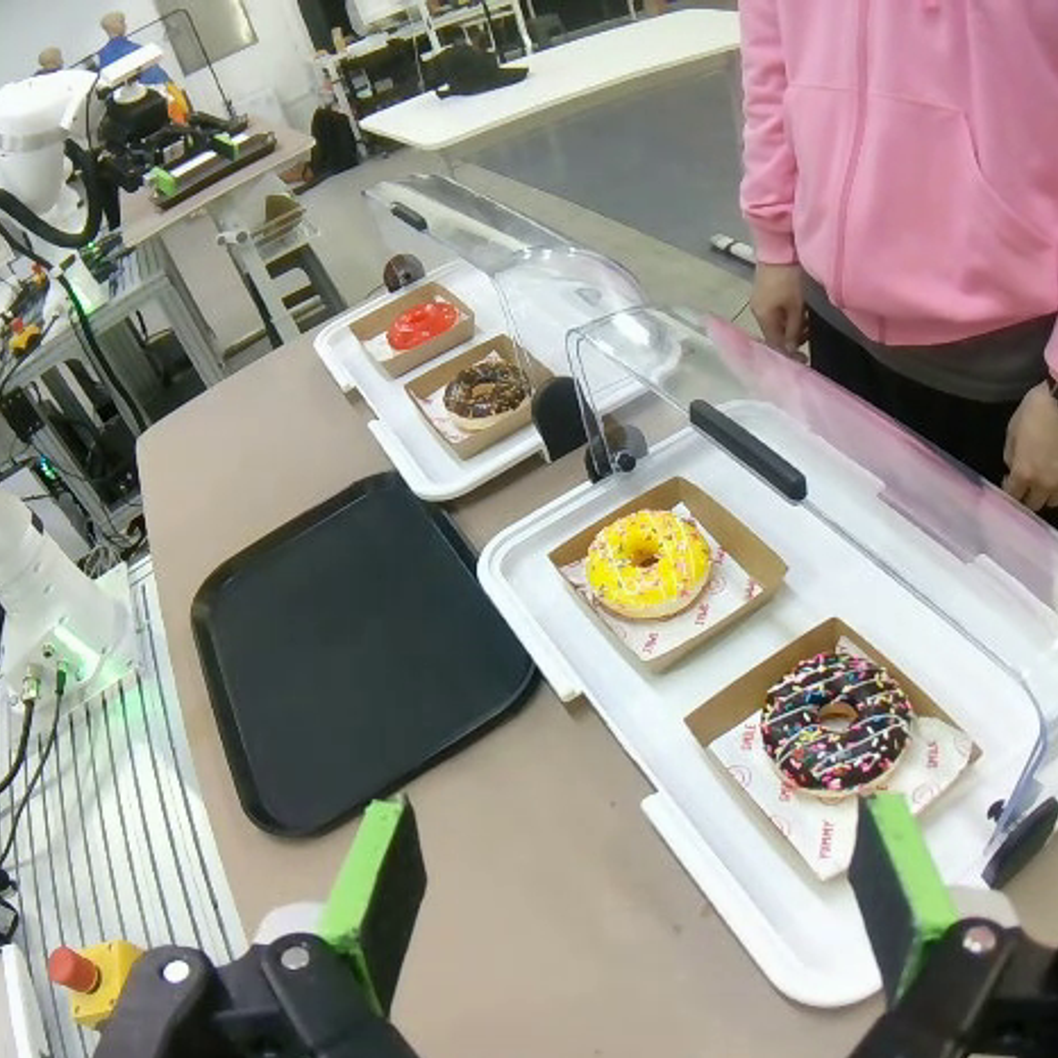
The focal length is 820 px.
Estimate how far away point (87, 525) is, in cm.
226.3
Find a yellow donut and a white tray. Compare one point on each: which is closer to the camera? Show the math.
Yellow donut: pixel (645, 568), depth ≈ 61.6 cm
White tray: pixel (798, 925), depth ≈ 43.1 cm
Depths: 43.1 < 61.6
Closer: white tray
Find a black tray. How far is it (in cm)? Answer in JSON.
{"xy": [359, 657], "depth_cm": 65.7}
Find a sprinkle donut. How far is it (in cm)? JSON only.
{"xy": [838, 714], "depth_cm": 47.7}
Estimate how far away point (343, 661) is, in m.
0.66
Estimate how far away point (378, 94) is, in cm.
417.8
